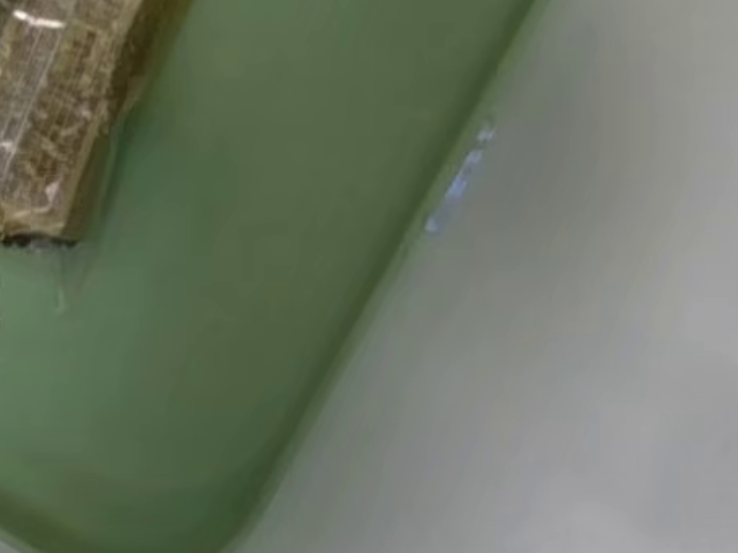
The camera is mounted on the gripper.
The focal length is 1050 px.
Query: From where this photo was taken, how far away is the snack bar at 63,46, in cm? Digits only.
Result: 22.1
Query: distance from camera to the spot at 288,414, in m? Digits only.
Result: 0.248
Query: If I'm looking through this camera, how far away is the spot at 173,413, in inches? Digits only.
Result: 9.8
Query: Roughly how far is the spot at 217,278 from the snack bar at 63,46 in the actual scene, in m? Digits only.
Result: 0.064
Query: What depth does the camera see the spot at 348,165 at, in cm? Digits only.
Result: 25.0
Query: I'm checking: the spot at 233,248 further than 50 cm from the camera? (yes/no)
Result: No.
